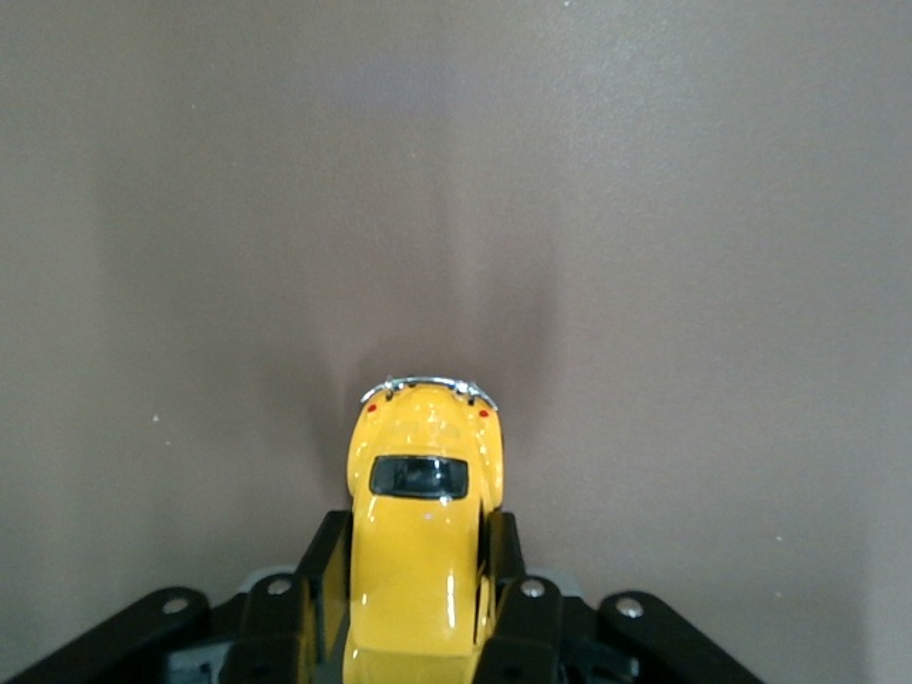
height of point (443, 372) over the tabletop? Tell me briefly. Relative to the tabletop, the height of point (443, 372) is 0.0 cm.
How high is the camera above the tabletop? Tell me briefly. The lens's height over the tabletop is 17.1 cm.
